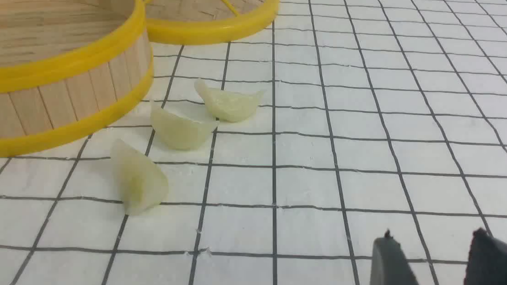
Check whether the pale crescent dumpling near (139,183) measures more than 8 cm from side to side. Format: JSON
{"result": false}

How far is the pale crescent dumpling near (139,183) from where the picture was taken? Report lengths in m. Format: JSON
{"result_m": 0.270}

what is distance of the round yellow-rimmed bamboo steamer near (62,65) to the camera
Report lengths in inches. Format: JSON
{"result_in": 11.3}

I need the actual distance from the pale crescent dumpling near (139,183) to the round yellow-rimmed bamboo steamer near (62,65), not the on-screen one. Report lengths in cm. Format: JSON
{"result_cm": 10.2}

